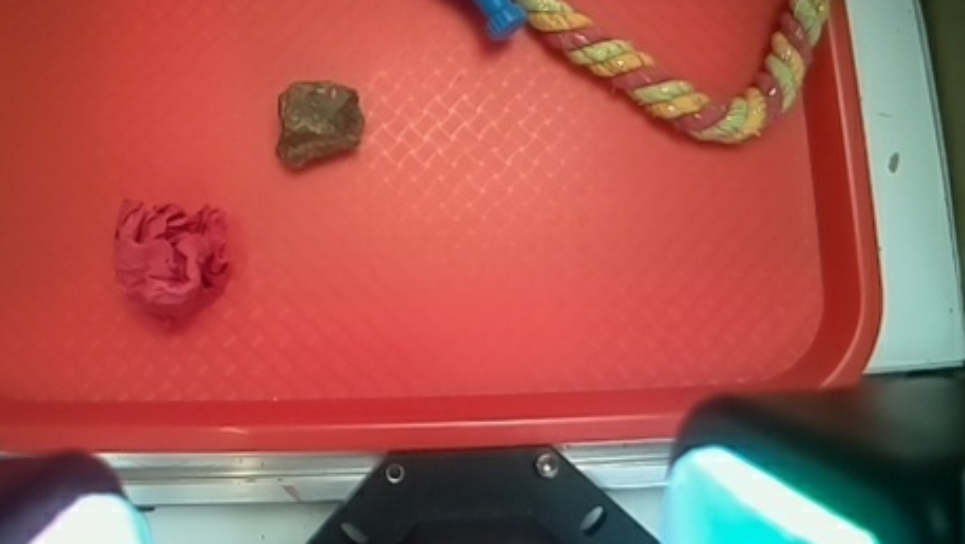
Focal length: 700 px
Where should a highlight box go to cover the red paper at column 171, row 256, left or right?
Left.
Which way should the red paper at column 171, row 256 slide to get farther from the centre of the photo, left or right?
Left.
If someone claimed the red paper at column 171, row 256 is smaller than the orange-red tray at column 618, row 275, would they be in error?
No.
